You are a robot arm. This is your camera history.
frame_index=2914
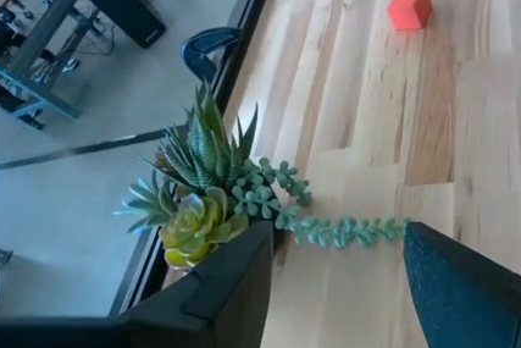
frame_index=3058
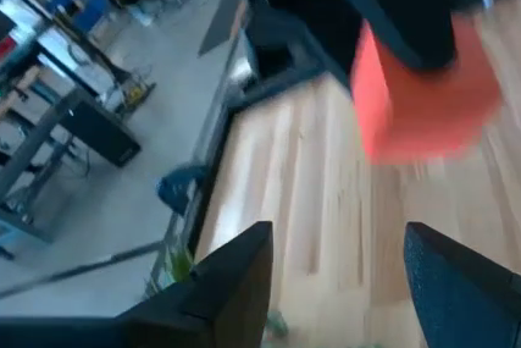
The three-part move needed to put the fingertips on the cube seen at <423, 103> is 2cm right, 4cm up and 0cm forward.
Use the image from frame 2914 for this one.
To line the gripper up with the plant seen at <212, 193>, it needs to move 8cm left.
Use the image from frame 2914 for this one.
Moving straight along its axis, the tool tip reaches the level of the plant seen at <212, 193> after 18cm.
